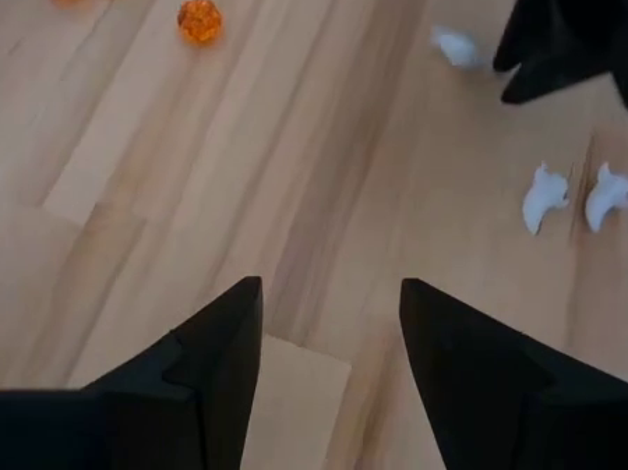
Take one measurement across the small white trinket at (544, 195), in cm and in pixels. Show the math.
True size ≈ 2.9 cm
Endpoints: (524, 220), (561, 176)
Size in pixels = √((561 − 524)² + (220 − 176)²) = 57 px
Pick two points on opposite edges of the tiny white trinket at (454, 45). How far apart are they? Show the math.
True size ≈ 3.3 cm
Endpoints: (436, 27), (476, 66)
Size in pixels = √((476 − 436)² + (66 − 27)²) = 56 px
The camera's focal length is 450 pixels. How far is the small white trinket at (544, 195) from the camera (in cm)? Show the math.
Depth = focal length × true size ÷ size in pixels = 450 × 2.9 ÷ 57 = 22.9 cm
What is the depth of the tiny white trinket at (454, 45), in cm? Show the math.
Depth = focal length × true size ÷ size in pixels = 450 × 3.3 ÷ 56 = 26.5 cm
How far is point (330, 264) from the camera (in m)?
0.214
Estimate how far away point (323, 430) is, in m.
0.191
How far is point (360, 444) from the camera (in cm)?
19.1
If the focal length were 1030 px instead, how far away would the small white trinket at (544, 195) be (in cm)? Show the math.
Depth = focal length × true size ÷ size in pixels = 1030 × 2.9 ÷ 57 = 52.4 cm
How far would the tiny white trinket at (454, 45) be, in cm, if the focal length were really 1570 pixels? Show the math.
Depth = focal length × true size ÷ size in pixels = 1570 × 3.3 ÷ 56 = 92.5 cm
